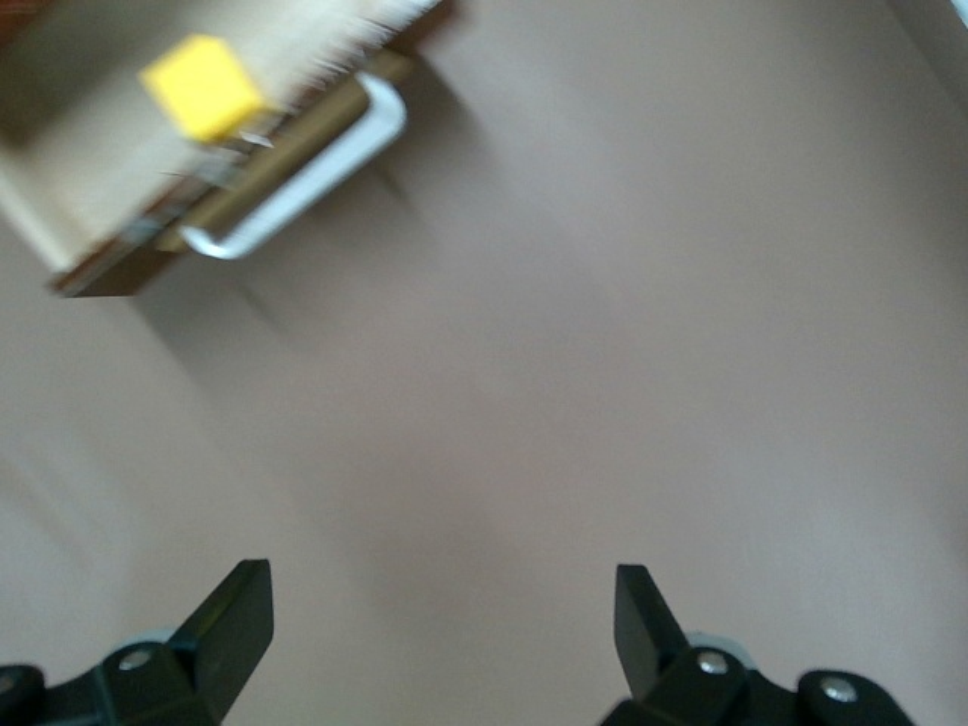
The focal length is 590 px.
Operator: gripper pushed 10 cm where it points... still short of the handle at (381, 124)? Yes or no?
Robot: yes
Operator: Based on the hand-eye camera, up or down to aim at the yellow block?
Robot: up
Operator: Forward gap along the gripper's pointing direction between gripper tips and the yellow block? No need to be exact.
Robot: about 23 cm
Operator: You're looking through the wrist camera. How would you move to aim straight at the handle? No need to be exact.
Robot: 6 cm to the left / 19 cm up
